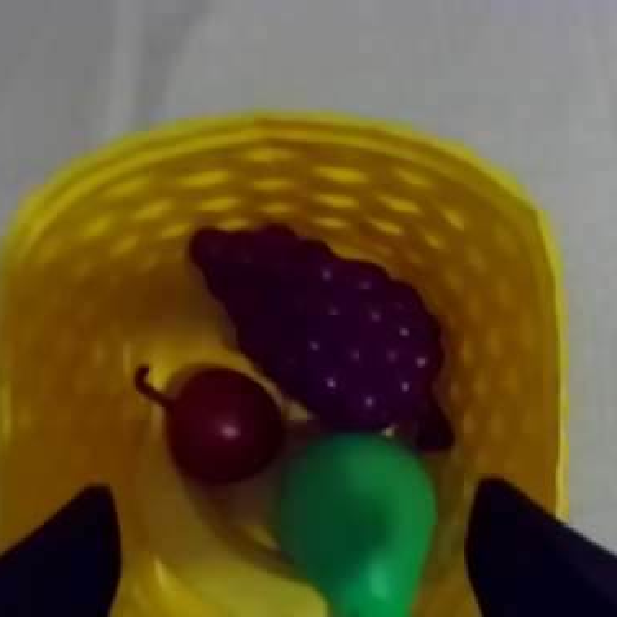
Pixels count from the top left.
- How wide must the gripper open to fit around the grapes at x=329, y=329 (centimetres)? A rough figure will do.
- 7 cm.
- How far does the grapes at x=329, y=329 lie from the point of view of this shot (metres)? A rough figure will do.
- 0.26 m.
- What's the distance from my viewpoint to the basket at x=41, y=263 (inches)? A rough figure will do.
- 9 in.
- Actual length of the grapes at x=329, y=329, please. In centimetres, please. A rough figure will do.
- 13 cm.
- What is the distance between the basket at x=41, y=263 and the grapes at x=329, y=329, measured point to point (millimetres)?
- 116 mm.
